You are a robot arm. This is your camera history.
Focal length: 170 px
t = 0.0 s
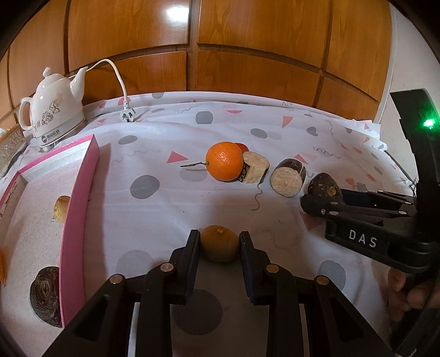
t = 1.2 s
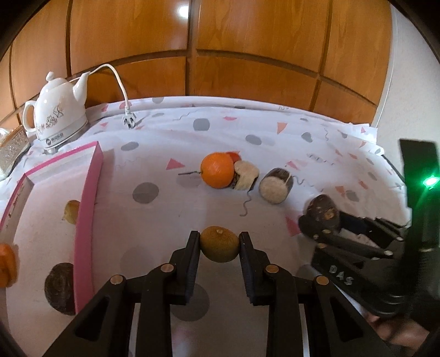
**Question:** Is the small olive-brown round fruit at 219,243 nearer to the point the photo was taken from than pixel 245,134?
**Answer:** yep

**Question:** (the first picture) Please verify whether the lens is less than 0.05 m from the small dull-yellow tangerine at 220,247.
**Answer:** nope

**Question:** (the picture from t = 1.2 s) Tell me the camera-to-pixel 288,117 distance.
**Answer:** 0.404 m

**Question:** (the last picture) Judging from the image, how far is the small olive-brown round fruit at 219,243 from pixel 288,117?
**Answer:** 0.426 m

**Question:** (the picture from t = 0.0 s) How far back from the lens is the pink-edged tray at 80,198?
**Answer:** 0.115 m

